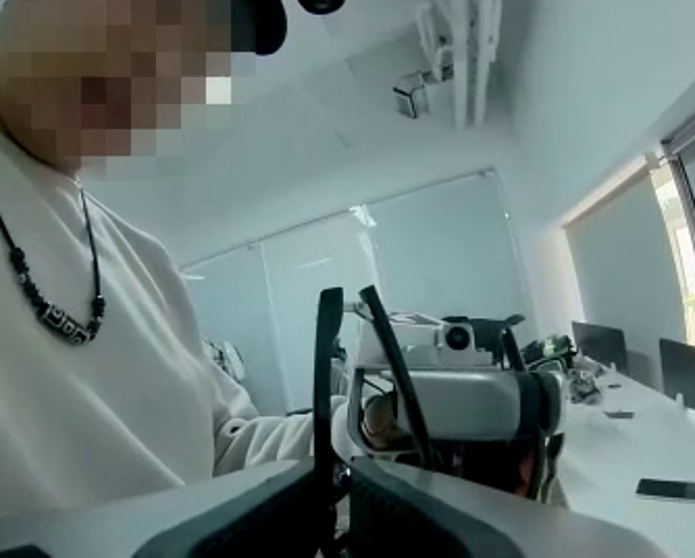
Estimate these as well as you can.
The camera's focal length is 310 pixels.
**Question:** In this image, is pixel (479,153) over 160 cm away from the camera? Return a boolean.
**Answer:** True

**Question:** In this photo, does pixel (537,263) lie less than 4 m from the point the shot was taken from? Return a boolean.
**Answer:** True

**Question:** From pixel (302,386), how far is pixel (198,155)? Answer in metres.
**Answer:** Looks like 3.017 m.

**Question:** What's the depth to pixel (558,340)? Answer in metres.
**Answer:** Close to 1.703 m.

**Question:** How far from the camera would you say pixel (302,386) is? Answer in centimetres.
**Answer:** 296.5 cm or so.

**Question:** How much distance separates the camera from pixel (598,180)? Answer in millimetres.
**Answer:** 1417 mm.

